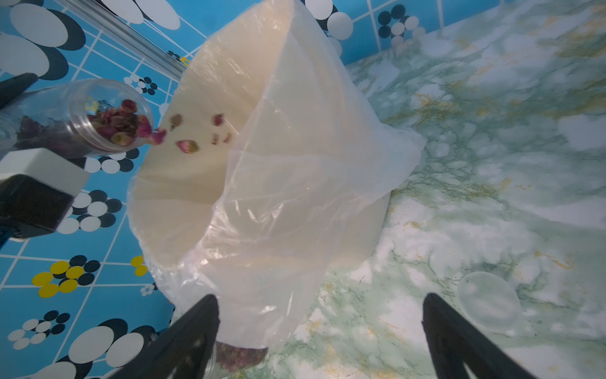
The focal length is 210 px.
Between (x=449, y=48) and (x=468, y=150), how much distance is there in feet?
0.62

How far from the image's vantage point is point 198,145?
28.5cm

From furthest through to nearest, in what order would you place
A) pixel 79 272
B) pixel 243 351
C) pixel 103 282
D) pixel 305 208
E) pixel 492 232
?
pixel 103 282 → pixel 79 272 → pixel 243 351 → pixel 492 232 → pixel 305 208

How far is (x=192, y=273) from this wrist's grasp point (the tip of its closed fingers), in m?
0.07

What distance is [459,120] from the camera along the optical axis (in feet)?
1.03

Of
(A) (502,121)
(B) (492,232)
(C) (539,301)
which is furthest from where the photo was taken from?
(A) (502,121)

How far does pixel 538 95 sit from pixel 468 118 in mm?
76

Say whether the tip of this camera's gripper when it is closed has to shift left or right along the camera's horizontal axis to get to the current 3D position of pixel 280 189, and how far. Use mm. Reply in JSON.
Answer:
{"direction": "left", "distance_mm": 21}

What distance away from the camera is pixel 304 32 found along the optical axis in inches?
5.46

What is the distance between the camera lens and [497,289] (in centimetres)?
23.0

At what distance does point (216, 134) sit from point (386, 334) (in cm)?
34.2

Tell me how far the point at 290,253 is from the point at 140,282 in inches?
27.72

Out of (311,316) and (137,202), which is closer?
(137,202)

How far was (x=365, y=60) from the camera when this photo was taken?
0.47 metres

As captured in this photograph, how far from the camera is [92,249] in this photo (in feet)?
1.73

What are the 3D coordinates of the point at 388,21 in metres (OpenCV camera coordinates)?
(0.144, -0.302, 0.417)

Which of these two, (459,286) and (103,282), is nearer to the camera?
(459,286)

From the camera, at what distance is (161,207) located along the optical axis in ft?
0.76

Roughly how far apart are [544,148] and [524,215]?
8.0 cm

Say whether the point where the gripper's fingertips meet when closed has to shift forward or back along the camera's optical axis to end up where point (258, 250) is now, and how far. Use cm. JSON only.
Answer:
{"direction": "forward", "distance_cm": 2.8}

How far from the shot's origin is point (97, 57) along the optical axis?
535mm

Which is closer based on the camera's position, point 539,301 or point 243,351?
point 539,301

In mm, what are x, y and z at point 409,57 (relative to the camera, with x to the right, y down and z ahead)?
(180, -227, 402)

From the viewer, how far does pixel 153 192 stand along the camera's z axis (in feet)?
0.79

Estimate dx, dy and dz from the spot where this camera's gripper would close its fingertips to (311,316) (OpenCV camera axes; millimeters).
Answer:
(-6, 148, 248)

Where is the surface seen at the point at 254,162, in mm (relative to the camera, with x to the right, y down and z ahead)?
(-34, -12, 120)

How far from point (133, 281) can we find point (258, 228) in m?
0.71
